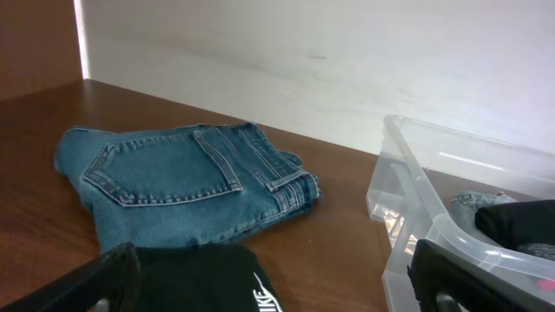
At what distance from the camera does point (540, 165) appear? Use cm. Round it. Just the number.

41

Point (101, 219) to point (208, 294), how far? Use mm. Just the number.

122

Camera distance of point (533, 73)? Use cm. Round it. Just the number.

50

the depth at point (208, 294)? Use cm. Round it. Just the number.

21

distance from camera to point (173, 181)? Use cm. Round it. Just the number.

31

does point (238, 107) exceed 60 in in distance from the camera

no

